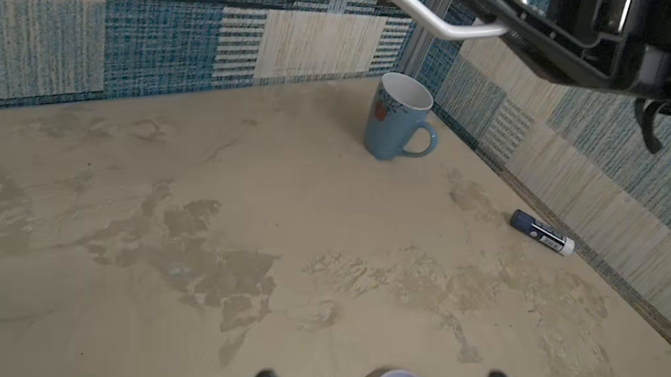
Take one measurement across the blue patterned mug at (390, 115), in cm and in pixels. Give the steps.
Physical size ≈ 8.9 cm
Opposite edges: (368, 118), (430, 112)
Apparent size = √((430 − 368)² + (118 − 112)²) = 62 px
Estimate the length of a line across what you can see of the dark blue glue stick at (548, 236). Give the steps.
Physical size ≈ 10.4 cm
Opposite edges: (511, 215), (573, 250)
Apparent size = √((573 − 511)² + (250 − 215)²) = 71 px
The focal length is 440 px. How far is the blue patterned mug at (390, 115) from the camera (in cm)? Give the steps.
Distance = focal length × physical size / apparent size = 440 × 8.9 / 62 = 63.2 cm
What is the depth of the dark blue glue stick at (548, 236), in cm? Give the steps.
Distance = focal length × physical size / apparent size = 440 × 10.4 / 71 = 64.5 cm
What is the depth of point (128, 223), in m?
0.423
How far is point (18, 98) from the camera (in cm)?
49.2
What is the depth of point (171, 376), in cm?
34.3
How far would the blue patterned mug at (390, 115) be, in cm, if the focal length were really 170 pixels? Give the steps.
Distance = focal length × physical size / apparent size = 170 × 8.9 / 62 = 24.4 cm
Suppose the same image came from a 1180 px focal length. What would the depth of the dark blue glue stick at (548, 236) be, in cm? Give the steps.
Distance = focal length × physical size / apparent size = 1180 × 10.4 / 71 = 172.8 cm
